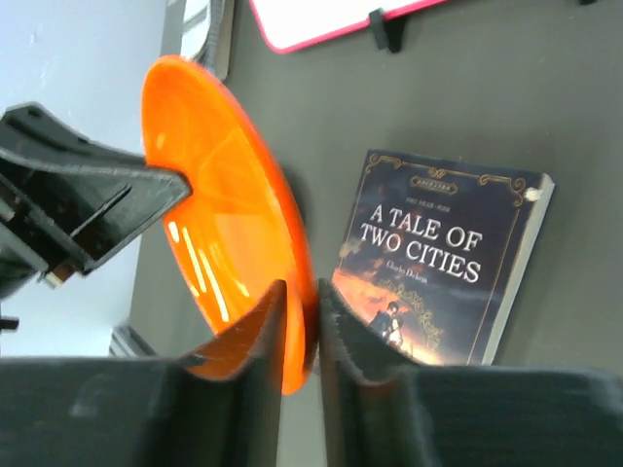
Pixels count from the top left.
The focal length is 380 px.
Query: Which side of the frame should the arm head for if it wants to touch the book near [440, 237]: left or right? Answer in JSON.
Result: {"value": "right"}
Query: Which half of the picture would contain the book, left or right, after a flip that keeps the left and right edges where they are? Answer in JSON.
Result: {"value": "right"}
